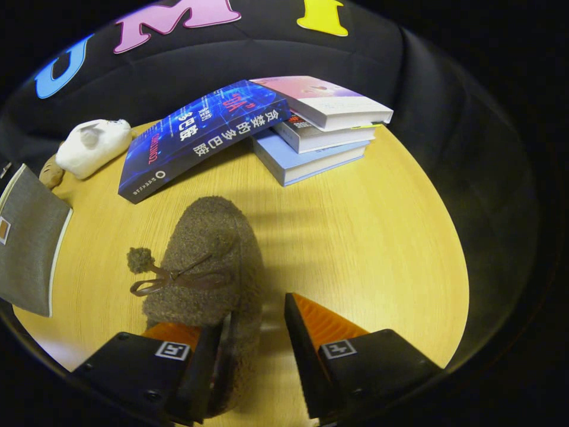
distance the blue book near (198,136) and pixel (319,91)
221 mm.
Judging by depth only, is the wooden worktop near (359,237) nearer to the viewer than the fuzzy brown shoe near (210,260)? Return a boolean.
False
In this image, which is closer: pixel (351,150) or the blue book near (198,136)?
The blue book near (198,136).
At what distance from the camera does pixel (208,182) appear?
259 mm.
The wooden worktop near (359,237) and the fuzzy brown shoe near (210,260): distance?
170 mm.
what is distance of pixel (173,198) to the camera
240 mm.
